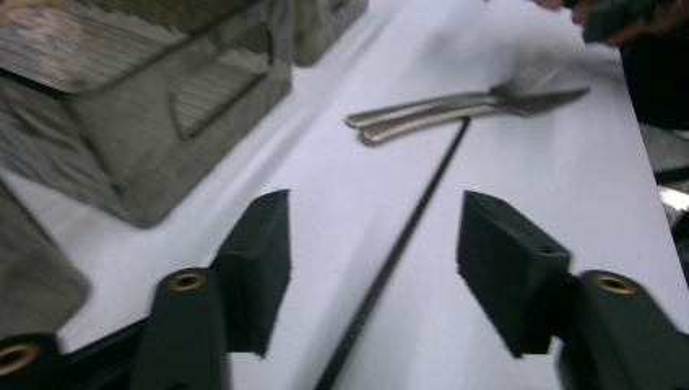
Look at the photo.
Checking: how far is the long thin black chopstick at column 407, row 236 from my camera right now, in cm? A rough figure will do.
I'd estimate 19 cm.
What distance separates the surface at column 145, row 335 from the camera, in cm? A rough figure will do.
The camera is 5 cm from the surface at column 145, row 335.
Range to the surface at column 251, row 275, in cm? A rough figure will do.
The surface at column 251, row 275 sits about 7 cm away.
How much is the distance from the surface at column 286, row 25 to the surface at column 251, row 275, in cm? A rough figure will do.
roughly 20 cm
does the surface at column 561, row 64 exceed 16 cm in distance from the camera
Yes.
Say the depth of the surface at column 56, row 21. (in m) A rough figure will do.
Its depth is about 0.29 m.
